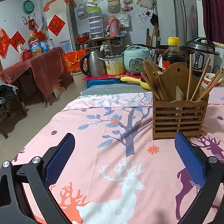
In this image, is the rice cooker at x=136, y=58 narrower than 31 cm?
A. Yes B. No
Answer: A. Yes
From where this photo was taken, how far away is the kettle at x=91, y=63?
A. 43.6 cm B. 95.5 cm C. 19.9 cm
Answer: B. 95.5 cm
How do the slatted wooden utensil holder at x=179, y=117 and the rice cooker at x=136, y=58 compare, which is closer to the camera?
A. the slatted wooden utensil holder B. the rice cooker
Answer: A. the slatted wooden utensil holder
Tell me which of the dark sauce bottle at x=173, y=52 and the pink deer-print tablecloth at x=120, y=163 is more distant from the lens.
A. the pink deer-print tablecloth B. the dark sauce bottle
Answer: B. the dark sauce bottle
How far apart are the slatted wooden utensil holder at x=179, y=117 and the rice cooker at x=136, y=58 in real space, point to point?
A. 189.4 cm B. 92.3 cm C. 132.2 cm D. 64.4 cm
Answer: D. 64.4 cm
